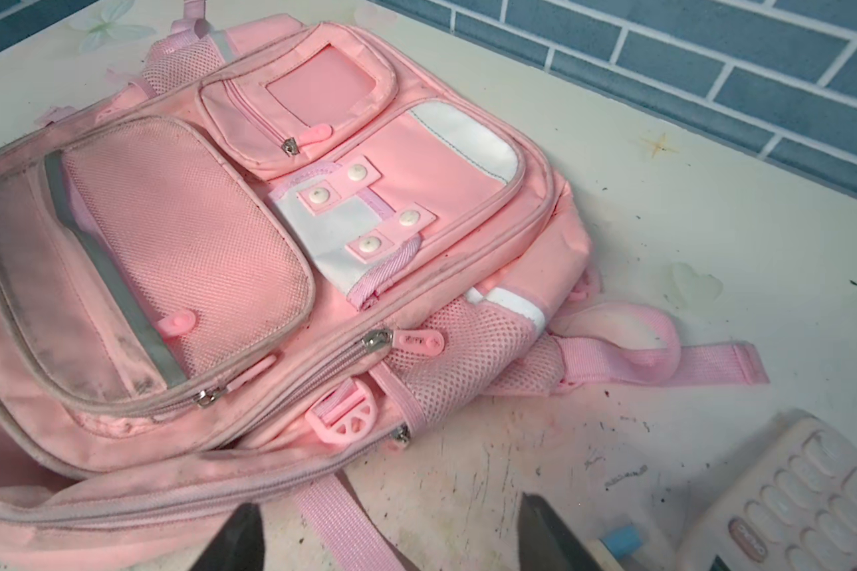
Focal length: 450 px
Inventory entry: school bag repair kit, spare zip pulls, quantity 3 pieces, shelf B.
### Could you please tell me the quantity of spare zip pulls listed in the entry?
3 pieces

### If the gripper moves 20 centimeters in the direction it points, is it still short of the calculator at column 854, row 531, or not? True or false?
false

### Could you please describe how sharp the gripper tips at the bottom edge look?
Dark and blurry, out of focus.

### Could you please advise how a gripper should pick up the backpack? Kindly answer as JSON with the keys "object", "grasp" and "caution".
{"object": "backpack", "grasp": "grip a sturdy strap or a firm fold of fabric and lift slowly", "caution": "avoid pulling on the zip pulls or the mesh pockets"}

### I need to center on the calculator at column 854, row 531. Shift left or right? Reply in plain English.
Right, judging by the image.

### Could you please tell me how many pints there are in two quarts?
There are four pints in two quarts.

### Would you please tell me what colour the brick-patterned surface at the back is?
The brick-patterned surface is blue with pale lines between the bricks.

